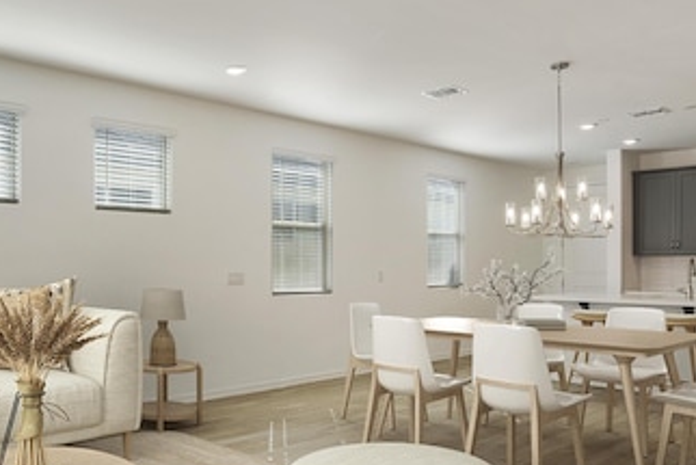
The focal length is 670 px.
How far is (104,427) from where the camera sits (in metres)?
3.67

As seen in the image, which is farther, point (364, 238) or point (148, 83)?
point (364, 238)

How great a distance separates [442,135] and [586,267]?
3.57m

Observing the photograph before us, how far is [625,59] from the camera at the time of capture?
4956mm

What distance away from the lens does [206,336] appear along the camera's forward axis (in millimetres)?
5530

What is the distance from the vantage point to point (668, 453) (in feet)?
14.5

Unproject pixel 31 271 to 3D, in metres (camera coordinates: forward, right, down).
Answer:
(4.38, -2.21, 0.27)

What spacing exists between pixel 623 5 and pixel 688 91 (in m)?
2.28

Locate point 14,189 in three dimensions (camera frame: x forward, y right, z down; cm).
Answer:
(435, -231, -30)

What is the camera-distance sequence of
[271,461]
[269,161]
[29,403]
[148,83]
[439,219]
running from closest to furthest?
1. [29,403]
2. [271,461]
3. [148,83]
4. [269,161]
5. [439,219]

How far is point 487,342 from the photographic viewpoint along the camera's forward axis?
11.8 feet

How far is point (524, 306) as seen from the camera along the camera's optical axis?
501 centimetres

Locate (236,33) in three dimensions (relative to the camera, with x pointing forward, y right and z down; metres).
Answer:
(4.08, -0.69, -1.20)

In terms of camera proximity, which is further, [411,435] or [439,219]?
[439,219]

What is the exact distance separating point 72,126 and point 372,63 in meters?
2.20

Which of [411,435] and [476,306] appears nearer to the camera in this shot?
[411,435]

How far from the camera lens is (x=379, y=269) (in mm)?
7472

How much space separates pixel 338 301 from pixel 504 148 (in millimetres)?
2917

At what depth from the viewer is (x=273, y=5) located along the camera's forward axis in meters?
3.68

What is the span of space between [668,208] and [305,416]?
5.43 metres

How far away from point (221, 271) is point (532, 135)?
376 centimetres

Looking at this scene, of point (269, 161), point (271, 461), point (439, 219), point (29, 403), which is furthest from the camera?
point (439, 219)

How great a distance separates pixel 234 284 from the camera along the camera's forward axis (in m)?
5.80
